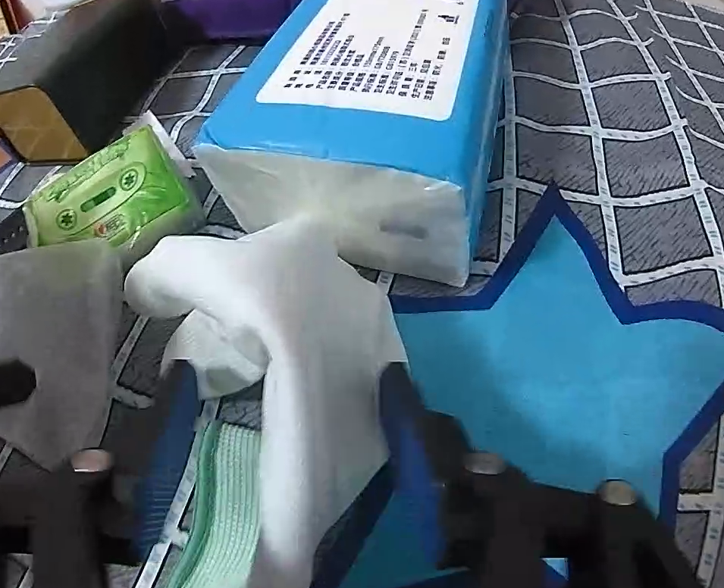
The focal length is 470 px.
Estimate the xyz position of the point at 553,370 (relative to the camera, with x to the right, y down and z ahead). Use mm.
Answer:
(61, 24, 138)

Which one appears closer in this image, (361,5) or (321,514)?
(321,514)

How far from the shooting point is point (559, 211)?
0.17 metres

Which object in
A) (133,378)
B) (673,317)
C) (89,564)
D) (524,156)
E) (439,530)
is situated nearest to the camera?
(89,564)

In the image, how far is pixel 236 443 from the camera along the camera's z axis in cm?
14.0

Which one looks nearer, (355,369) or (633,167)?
(355,369)

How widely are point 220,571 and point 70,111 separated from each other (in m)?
0.23

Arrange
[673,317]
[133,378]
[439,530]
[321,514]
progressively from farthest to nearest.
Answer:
[133,378] > [673,317] > [321,514] > [439,530]

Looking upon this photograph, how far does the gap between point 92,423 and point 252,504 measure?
70 mm

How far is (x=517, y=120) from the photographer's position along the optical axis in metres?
0.20

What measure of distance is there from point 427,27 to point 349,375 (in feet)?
0.40

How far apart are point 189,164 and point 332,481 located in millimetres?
170

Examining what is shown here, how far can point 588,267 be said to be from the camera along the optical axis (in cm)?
15.5

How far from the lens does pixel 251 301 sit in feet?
0.37

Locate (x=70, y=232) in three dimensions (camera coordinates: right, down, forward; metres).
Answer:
(-0.120, -0.024, 0.165)

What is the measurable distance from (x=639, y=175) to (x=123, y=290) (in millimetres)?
217

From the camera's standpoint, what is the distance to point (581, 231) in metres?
0.16

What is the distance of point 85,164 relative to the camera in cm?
17.5

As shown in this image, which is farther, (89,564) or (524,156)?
(524,156)

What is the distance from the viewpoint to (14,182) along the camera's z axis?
0.24 m

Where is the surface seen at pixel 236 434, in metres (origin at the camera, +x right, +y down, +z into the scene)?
(-0.039, 0.046, 0.141)

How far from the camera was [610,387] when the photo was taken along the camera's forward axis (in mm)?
130

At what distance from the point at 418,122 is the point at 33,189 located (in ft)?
0.78
